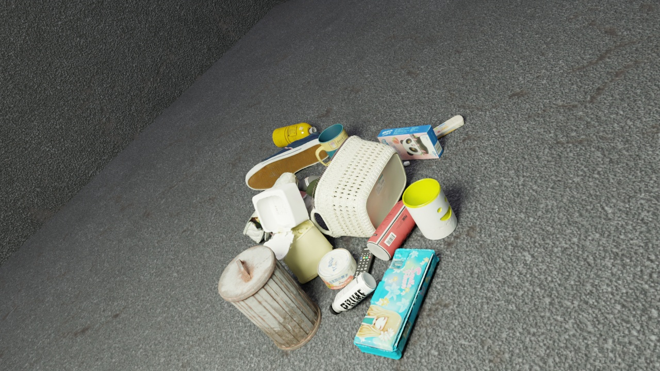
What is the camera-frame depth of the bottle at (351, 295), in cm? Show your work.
Edges: (330, 311), (374, 277)
Actual size across the view ≈ 11.1 cm
Size in pixels = sqrt((374 - 330)^2 + (311 - 277)^2) = 56 px
Focal length ≈ 470 px
Depth = focal length * actual size / size in pixels = 470 * 11.1 / 56 = 93.2 cm
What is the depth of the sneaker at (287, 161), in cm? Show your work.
Edges: (245, 183), (319, 144)
Actual size across the view ≈ 26.8 cm
Size in pixels = sqrt((319 - 245)^2 + (183 - 144)^2) = 84 px
Depth = focal length * actual size / size in pixels = 470 * 26.8 / 84 = 150.0 cm
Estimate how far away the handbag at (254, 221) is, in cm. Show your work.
Edges: (289, 172), (254, 242)
Actual size across the view ≈ 21.8 cm
Size in pixels = sqrt((289 - 254)^2 + (242 - 172)^2) = 78 px
Depth = focal length * actual size / size in pixels = 470 * 21.8 / 78 = 131.4 cm
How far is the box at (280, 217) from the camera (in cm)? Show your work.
Edges: (266, 190), (284, 258)
Actual size across the view ≈ 15.8 cm
Size in pixels = sqrt((284 - 266)^2 + (258 - 190)^2) = 70 px
Depth = focal length * actual size / size in pixels = 470 * 15.8 / 70 = 106.1 cm
